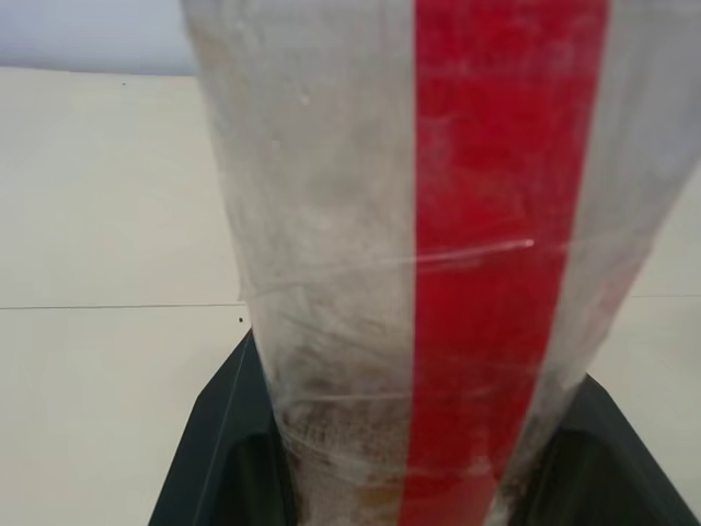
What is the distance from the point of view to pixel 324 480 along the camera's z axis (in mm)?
63

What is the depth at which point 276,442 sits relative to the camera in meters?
0.062

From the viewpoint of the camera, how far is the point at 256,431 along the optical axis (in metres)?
0.062

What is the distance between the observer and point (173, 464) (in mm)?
59

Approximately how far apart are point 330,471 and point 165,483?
0.073ft

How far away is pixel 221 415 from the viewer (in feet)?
0.212

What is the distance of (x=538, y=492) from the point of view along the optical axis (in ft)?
0.225

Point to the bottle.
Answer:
[438, 263]

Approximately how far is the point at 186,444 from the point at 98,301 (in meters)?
0.157

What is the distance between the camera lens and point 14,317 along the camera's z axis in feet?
0.589

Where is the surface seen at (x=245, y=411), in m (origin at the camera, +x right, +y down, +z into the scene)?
(-0.016, 0.022, 0.065)

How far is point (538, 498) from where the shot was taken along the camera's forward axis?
69 mm

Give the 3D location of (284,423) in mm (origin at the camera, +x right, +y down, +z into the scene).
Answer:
(-10, 23, 63)
